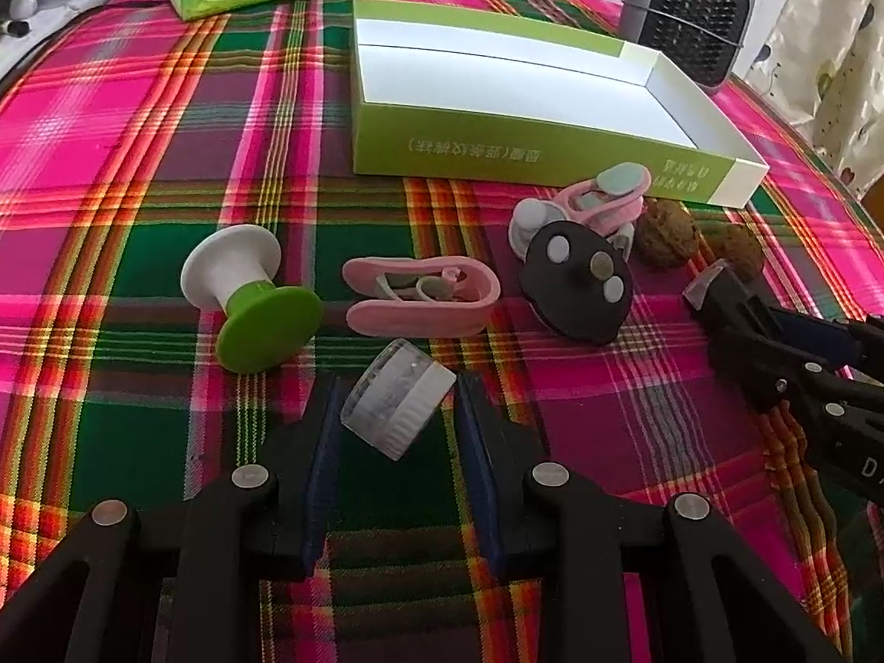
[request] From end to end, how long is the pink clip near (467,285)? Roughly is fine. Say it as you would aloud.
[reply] Four centimetres
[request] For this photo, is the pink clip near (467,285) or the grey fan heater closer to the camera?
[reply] The pink clip
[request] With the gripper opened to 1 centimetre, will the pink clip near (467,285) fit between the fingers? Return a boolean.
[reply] False
